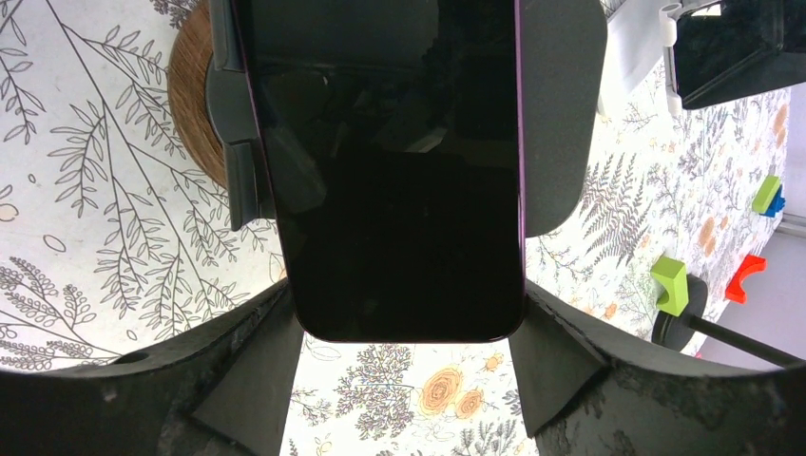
Which would a tape measure from the camera show a smaller reading for, the green block @ (667, 271) or the phone @ (384, 76)?
1. the green block
2. the phone
Answer:
2. the phone
To centre the green block @ (667, 271) in the shot, which way should the camera pan, left or right?
1. right
2. left
Answer:
1. right
Would an arrow drawn from the gripper pointing away from the green block @ (667, 271) aim to the left or right?
1. left
2. right
Answer:
1. left
